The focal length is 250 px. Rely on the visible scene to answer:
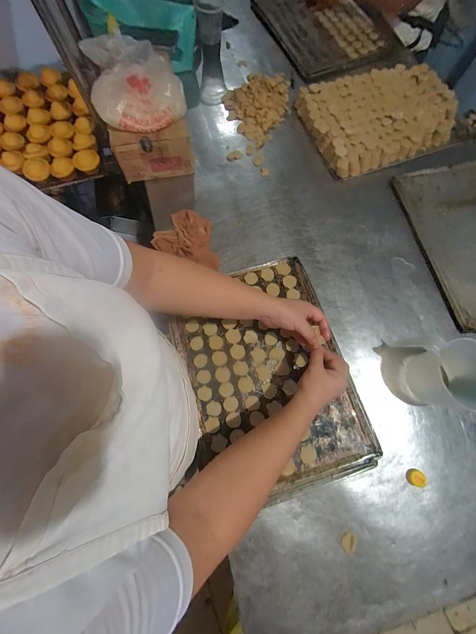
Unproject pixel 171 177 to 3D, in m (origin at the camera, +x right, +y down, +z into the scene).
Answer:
(-0.185, -0.389, 0.713)

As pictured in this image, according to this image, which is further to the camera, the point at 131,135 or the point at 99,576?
the point at 131,135

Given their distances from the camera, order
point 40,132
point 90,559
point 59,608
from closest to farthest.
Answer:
point 59,608 < point 90,559 < point 40,132

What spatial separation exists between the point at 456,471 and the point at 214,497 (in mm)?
509

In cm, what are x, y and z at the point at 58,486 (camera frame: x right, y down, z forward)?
(-11.5, 10.9, 16.3)

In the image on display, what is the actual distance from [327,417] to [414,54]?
1535mm

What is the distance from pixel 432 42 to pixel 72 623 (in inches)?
71.86

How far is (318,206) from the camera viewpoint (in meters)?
0.706

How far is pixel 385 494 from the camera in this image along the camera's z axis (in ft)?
1.652

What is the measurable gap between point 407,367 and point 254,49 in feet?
4.010

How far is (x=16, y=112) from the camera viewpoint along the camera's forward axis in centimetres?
72.3

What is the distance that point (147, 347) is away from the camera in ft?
0.831

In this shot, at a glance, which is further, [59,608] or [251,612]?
[251,612]

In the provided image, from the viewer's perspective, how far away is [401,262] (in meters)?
0.663

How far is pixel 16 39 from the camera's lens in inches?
26.90

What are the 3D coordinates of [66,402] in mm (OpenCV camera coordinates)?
(-128, 63, 190)

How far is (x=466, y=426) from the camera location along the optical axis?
533mm

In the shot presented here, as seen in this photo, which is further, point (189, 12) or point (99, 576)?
point (189, 12)

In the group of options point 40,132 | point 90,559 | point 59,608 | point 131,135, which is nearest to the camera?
point 59,608

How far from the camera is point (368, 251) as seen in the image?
2.171ft

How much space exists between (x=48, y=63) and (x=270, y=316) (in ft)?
3.216

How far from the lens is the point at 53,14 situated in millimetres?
624

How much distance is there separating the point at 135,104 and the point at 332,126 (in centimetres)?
52.7
